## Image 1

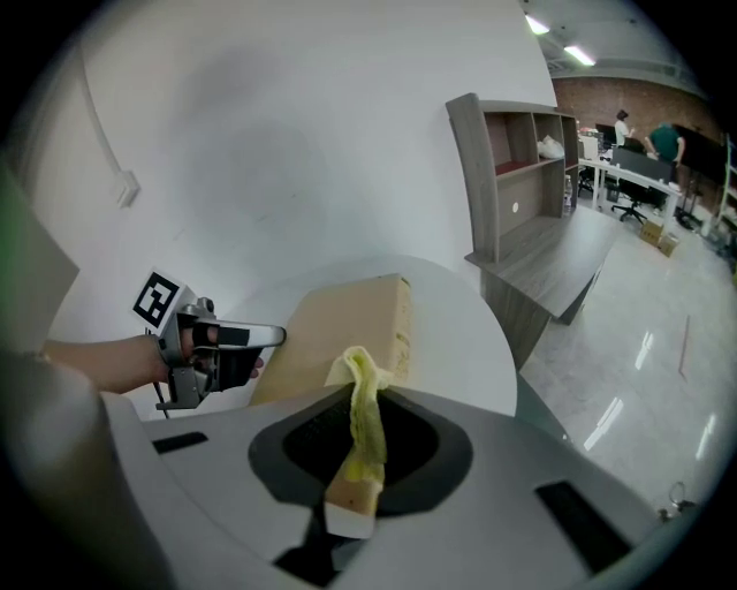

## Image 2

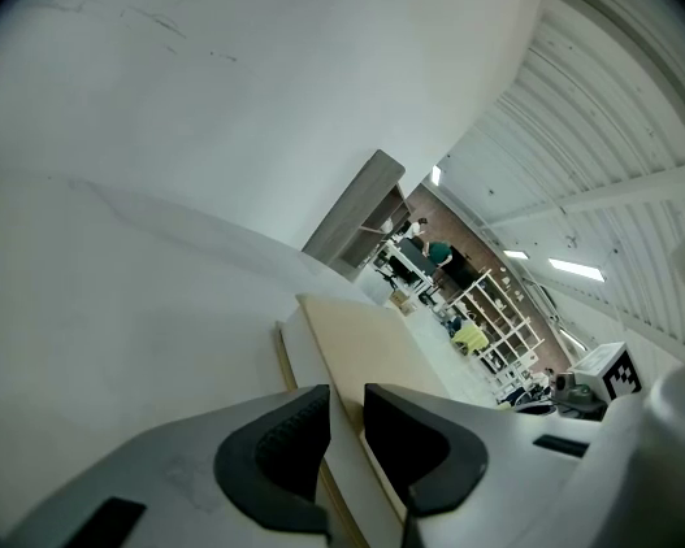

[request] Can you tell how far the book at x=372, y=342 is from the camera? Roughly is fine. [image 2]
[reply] Around 164 mm
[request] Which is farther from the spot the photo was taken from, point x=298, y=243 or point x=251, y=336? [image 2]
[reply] Point x=298, y=243
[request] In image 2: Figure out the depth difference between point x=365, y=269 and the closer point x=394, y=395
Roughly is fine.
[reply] Around 1480 mm
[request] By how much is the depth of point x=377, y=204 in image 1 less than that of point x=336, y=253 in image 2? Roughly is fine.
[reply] 287 mm
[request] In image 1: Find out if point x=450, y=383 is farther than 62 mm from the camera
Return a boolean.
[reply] True
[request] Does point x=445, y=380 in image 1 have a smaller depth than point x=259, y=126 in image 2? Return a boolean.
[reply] True
